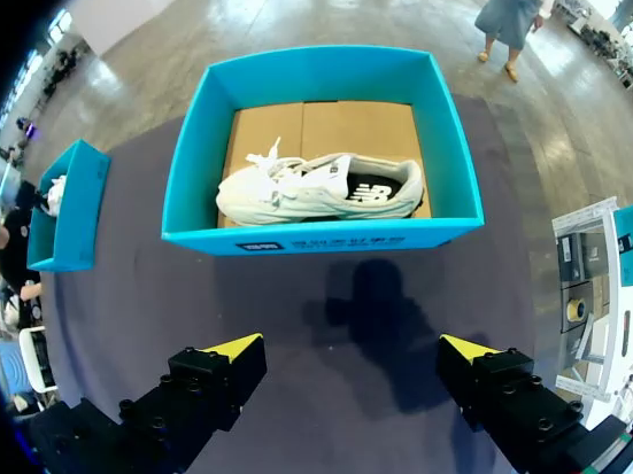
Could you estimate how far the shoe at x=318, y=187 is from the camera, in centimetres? 26.4 centimetres.
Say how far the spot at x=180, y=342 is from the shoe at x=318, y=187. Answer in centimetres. 36.0 centimetres.
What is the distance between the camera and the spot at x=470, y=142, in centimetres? 38.3 centimetres.
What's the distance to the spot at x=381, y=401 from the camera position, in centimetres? 31.0 centimetres.
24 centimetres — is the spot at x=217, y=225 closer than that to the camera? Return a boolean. False
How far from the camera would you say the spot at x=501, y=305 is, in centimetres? 31.9 centimetres.
